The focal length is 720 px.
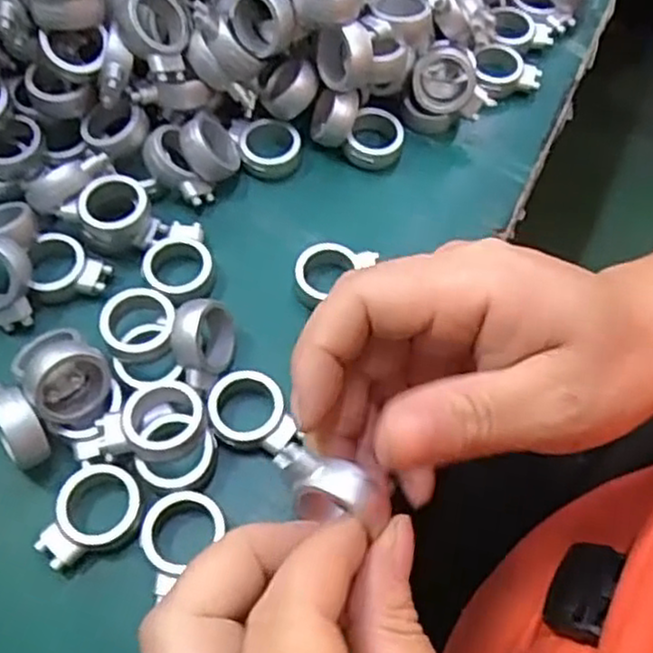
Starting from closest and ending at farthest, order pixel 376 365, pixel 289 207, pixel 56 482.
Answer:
pixel 376 365 < pixel 56 482 < pixel 289 207

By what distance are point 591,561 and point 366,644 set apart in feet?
0.455

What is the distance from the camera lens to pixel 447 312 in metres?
0.192

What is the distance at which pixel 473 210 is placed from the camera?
303 millimetres

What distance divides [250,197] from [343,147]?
0.045 meters

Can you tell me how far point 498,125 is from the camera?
0.322 metres

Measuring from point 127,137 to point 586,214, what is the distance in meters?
1.555

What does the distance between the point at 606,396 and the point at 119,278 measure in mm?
180

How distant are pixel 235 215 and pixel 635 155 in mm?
1181

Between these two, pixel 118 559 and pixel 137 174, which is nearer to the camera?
pixel 118 559

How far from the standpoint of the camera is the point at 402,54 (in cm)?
28.6

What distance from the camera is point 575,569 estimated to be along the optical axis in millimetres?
276

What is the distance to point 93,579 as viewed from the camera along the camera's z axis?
22.6cm

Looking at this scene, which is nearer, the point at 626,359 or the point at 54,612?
the point at 626,359

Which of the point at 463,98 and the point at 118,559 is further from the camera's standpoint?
the point at 463,98

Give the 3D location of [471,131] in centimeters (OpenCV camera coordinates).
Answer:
(6.4, -8.6, 31.8)

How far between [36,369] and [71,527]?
0.050 meters

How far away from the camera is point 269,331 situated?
273 mm

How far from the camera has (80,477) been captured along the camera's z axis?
232 millimetres

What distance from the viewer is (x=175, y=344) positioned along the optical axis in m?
0.245

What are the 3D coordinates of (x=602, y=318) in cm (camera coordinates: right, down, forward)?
(7.7, -0.2, 19.9)

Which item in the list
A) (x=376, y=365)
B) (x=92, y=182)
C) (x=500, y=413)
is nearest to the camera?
(x=500, y=413)

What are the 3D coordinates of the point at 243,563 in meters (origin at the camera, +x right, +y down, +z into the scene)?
(-0.020, 0.057, 0.173)
